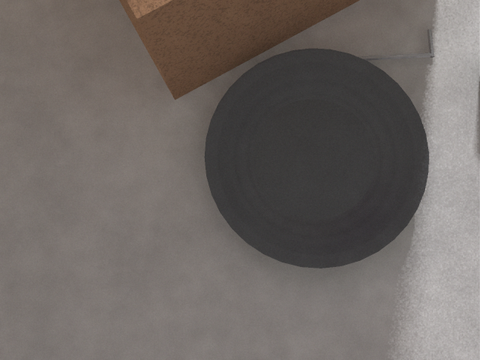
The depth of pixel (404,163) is 47 cm.
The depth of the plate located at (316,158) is 48 cm.
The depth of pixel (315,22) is 50 cm.
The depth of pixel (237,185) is 47 cm.
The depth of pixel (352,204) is 47 cm.
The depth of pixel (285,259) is 45 cm.
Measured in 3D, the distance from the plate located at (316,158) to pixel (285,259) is 10 cm.
